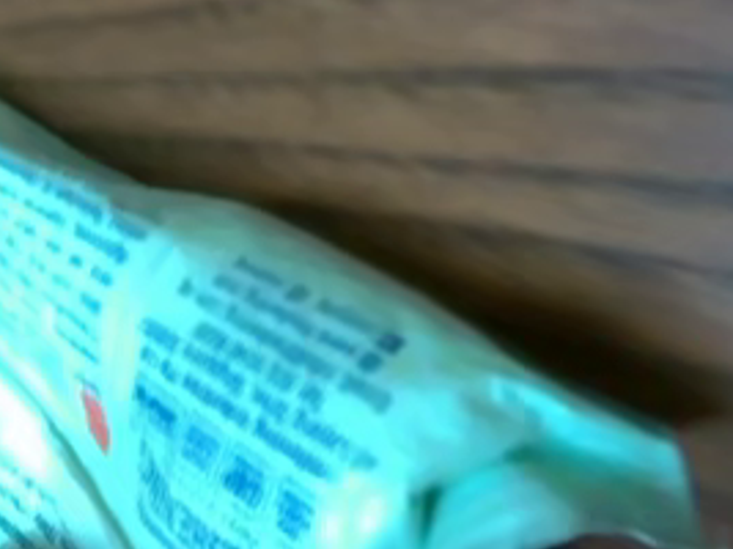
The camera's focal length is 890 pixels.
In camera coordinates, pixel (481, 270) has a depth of 8.6 cm.
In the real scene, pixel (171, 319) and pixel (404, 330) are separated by 2.2 cm, point to point.
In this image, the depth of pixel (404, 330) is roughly 7.3 cm.
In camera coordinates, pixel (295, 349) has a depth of 7.3 cm.
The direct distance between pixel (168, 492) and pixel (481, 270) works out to 3.5 cm.
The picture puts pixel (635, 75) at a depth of 7.6 cm.
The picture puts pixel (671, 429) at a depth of 7.7 cm.
